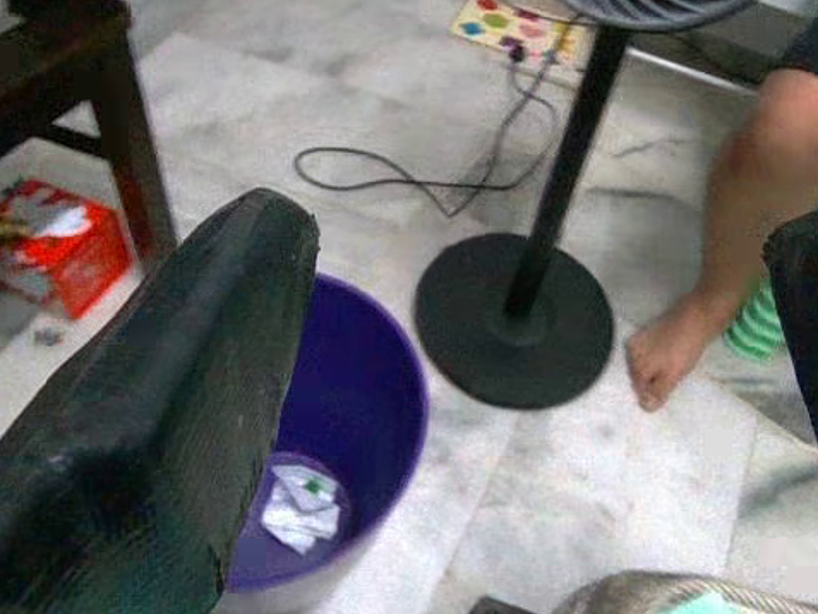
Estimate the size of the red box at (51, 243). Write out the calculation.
True size ≈ 15.9 cm
Opposite edges: (6, 198), (100, 292)
Size in the image = √((100 - 6)² + (292 - 198)²) = 133 px
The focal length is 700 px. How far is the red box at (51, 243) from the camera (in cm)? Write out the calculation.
Depth = focal length · true size / size in the image = 700 · 15.9 / 133 = 83.7 cm
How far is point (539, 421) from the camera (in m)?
0.919
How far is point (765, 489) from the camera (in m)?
0.906
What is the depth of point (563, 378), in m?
0.942
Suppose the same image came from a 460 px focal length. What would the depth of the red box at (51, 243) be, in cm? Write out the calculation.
Depth = focal length · true size / size in the image = 460 · 15.9 / 133 = 55.0 cm
